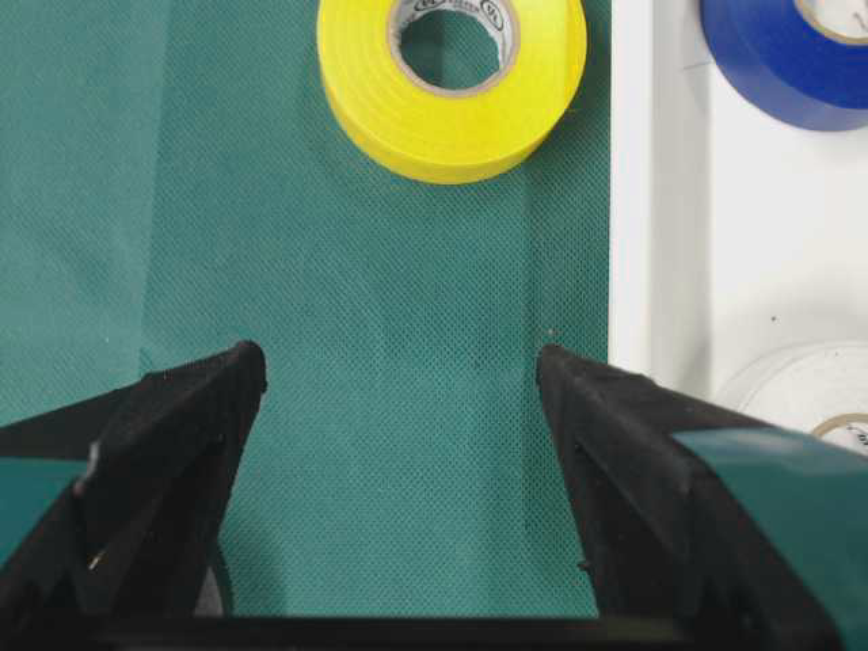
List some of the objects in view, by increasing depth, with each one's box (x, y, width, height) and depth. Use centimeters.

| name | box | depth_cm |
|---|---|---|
| yellow tape roll | [317, 0, 270, 184] | 23.7 |
| white tape roll | [716, 342, 152, 112] | 23.7 |
| blue tape roll | [701, 0, 167, 132] | 24.7 |
| white tray | [609, 0, 259, 399] | 25.8 |

